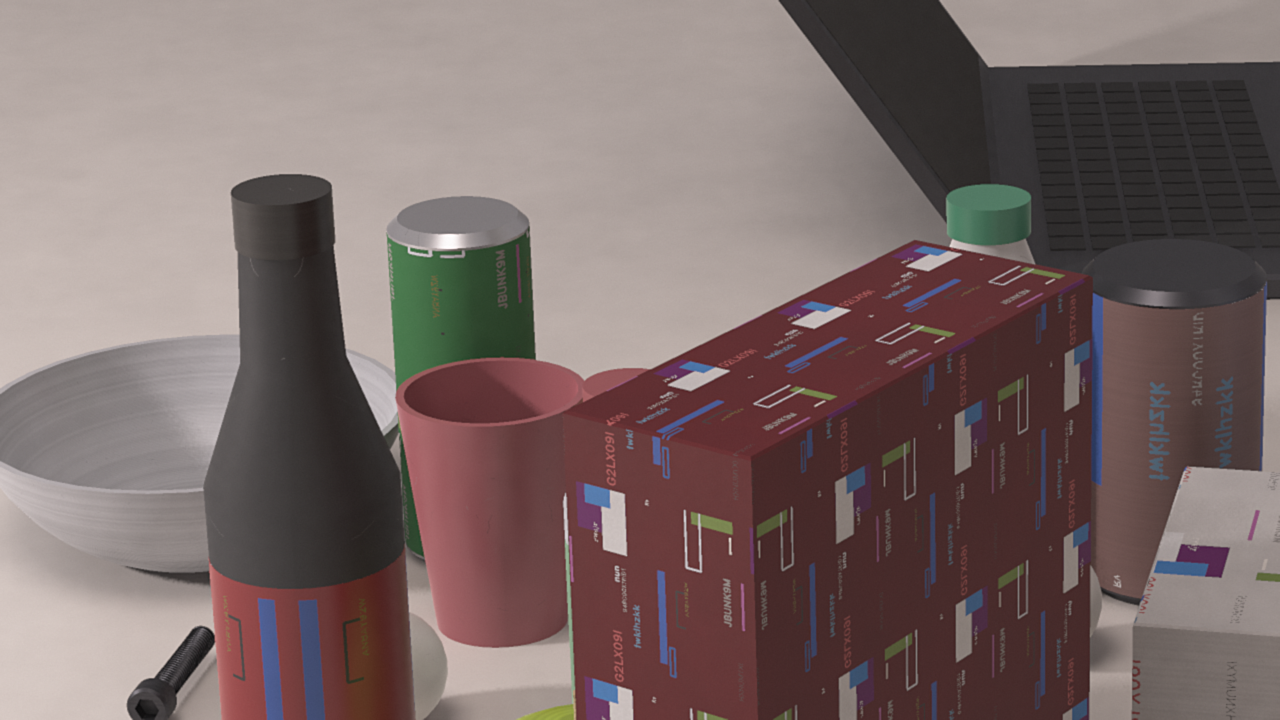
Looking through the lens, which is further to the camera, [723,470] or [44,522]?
[44,522]

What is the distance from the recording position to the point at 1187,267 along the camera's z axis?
4.453 ft

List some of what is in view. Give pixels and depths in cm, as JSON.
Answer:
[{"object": "bolt", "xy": [170, 678], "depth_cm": 132.3}, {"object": "can", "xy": [1168, 389], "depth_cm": 134.2}]

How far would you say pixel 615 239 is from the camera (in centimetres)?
178.9

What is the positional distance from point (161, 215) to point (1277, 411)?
582mm

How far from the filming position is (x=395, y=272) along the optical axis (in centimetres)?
139.8

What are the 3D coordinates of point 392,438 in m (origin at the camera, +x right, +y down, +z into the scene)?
(-0.094, 0.030, 1.436)

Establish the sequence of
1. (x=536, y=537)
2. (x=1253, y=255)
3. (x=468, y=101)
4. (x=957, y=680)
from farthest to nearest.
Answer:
(x=468, y=101) → (x=1253, y=255) → (x=536, y=537) → (x=957, y=680)

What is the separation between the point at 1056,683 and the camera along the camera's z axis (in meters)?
1.113

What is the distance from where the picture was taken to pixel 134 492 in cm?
137.8

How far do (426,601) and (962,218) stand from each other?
0.808 feet

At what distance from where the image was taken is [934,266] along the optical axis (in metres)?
1.096

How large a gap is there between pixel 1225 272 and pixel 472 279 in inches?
10.71

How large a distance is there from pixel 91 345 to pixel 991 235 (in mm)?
498

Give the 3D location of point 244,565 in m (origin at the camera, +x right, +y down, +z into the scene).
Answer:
(-0.119, 0.062, 1.138)

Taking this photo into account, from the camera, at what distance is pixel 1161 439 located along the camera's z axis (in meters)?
1.349

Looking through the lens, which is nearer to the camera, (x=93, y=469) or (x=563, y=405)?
(x=563, y=405)

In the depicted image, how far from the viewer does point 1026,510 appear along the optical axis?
3.543 ft
